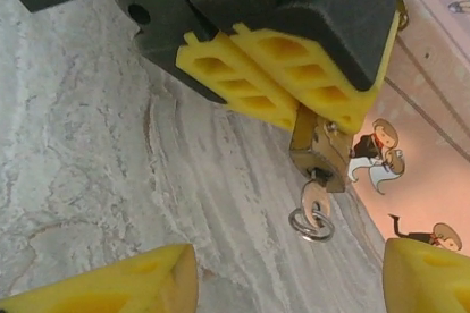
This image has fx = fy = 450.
Query: Treating the picture as a map oriented with south at the top, which is further south: the padlock located at (321, 146) or the key located at (313, 203)?
1) the padlock
2) the key
Result: 1) the padlock
Query: Pushing it away from the image centre, which direction does the padlock located at (321, 146) go: right or left?
1) left
2) right
Result: 2) right
